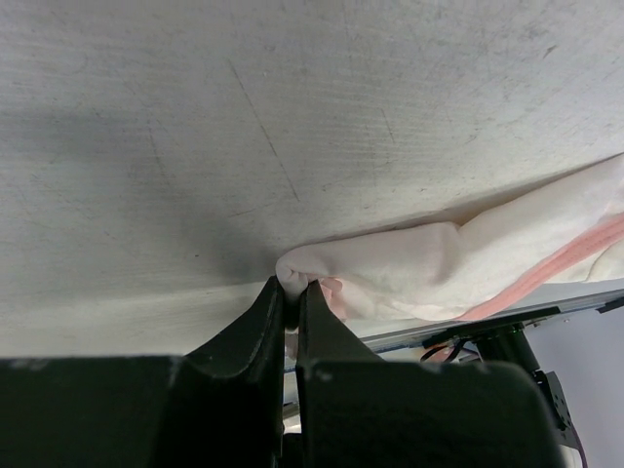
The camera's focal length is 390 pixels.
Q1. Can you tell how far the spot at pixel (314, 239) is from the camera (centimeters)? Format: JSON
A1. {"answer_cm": 13.4}

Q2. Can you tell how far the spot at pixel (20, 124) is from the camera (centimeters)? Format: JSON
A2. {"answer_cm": 6.4}

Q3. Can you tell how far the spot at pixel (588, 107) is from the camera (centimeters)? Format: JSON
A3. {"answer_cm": 10.2}

